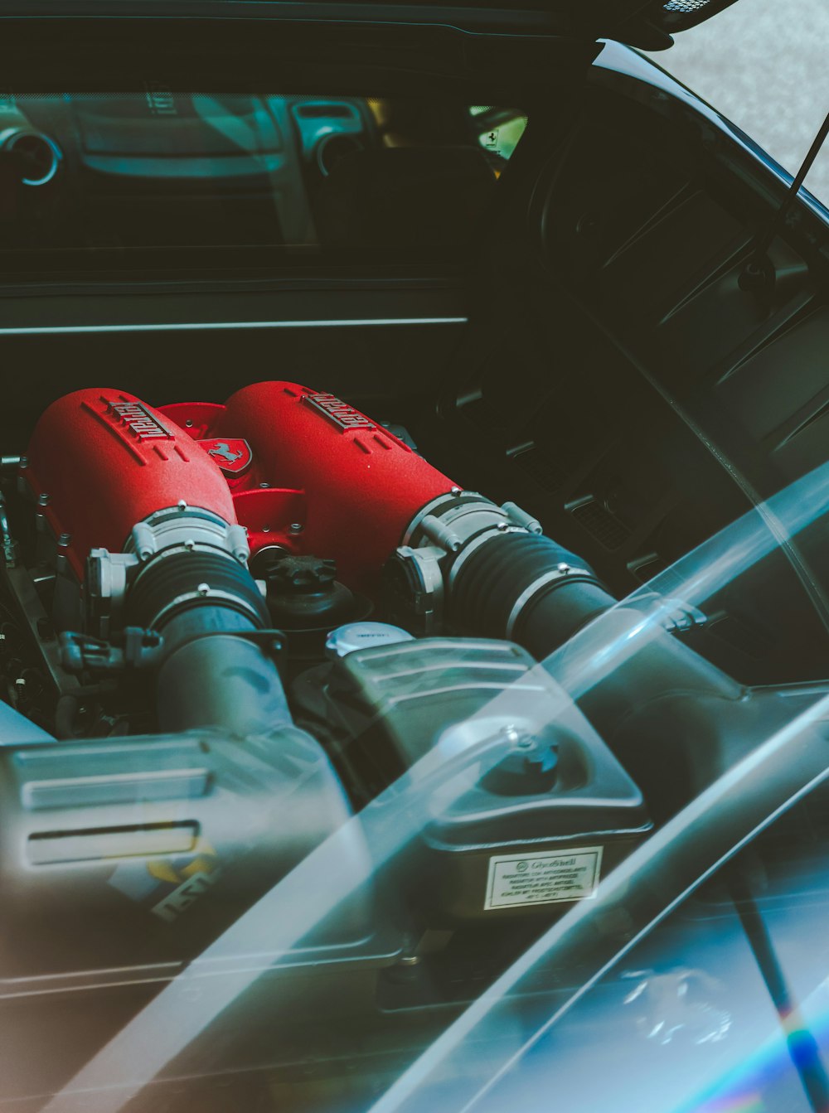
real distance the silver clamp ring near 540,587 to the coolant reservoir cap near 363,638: 0.20 metres
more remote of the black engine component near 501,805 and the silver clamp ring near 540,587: the silver clamp ring
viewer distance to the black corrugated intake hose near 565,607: 1.76 metres
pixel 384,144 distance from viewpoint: 2.28 metres
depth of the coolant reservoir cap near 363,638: 1.74 metres
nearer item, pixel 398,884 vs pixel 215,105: pixel 398,884
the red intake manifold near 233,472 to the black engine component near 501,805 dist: 0.91 metres
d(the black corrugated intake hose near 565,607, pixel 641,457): 0.47 metres
